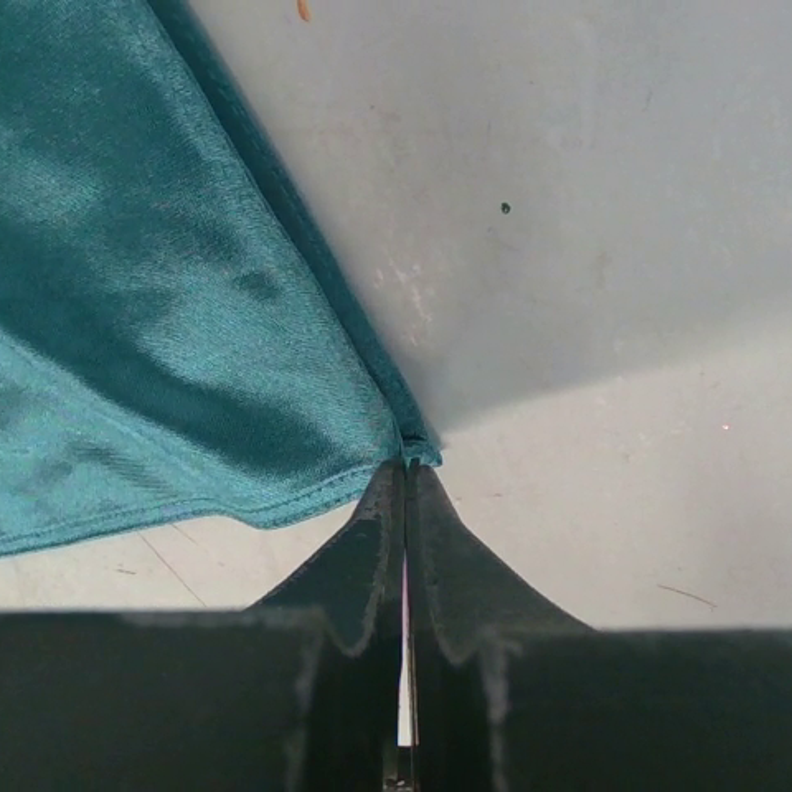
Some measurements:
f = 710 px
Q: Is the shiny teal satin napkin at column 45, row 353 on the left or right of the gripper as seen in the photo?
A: Left for the shiny teal satin napkin at column 45, row 353.
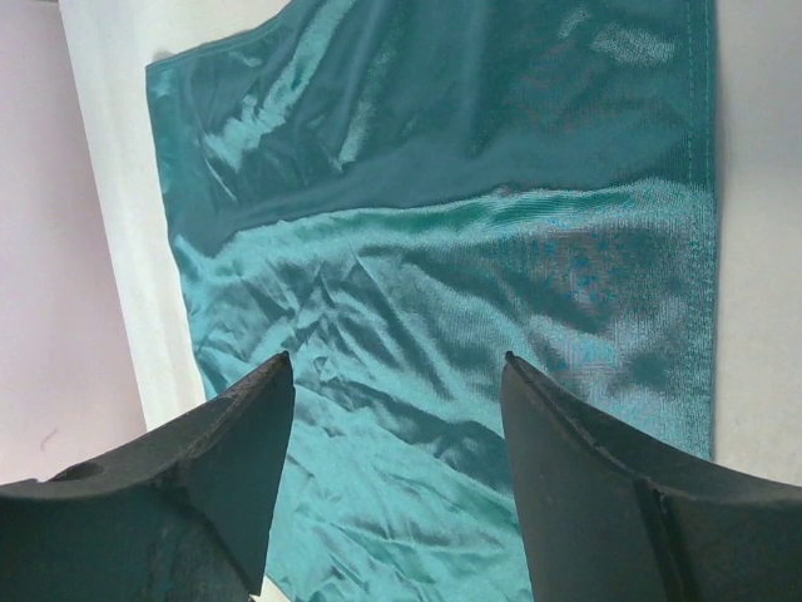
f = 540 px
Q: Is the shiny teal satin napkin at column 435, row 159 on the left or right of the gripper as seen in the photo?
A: Right for the shiny teal satin napkin at column 435, row 159.
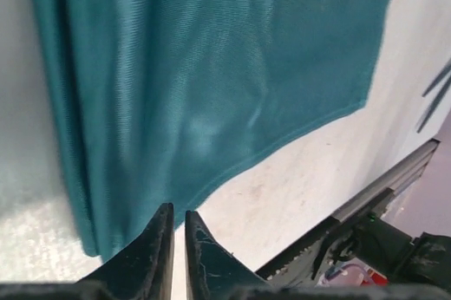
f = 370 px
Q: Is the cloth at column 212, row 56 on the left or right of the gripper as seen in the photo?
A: Right for the cloth at column 212, row 56.
